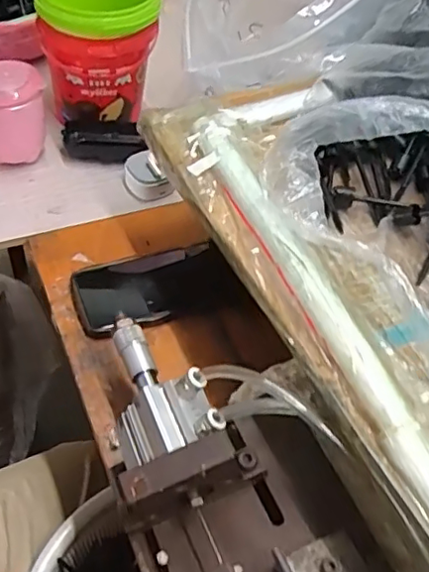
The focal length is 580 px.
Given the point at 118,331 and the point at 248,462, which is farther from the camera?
the point at 118,331

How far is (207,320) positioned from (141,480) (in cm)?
22.1

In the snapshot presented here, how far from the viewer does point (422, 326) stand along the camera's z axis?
392 millimetres

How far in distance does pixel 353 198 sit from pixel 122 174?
298mm

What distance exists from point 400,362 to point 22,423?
65.3 centimetres

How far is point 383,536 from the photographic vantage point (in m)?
0.381

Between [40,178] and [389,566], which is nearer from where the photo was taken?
[389,566]

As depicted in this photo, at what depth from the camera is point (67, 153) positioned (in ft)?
2.217

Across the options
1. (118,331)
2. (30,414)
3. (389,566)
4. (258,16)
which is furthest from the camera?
(30,414)

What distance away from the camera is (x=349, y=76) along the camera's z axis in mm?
493

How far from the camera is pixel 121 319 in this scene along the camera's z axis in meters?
0.443

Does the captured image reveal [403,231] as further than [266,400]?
Yes

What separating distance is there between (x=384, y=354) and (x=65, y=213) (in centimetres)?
38.5

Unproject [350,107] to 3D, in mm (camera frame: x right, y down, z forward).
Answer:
(91, -123, 424)

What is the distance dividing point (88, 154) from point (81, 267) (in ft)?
0.592

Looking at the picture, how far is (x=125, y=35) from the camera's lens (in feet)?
2.013

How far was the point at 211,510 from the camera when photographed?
394 millimetres

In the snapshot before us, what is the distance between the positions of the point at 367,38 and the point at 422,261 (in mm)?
236

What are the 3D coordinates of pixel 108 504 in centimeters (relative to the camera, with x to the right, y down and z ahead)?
(-11.2, 22.9, 58.3)

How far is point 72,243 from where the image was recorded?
58.8 centimetres

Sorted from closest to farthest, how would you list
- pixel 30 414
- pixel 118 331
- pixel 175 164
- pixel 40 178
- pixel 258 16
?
pixel 118 331 → pixel 175 164 → pixel 40 178 → pixel 258 16 → pixel 30 414

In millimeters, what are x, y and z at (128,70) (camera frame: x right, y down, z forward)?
(-99, -238, 648)

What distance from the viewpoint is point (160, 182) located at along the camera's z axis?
636 mm
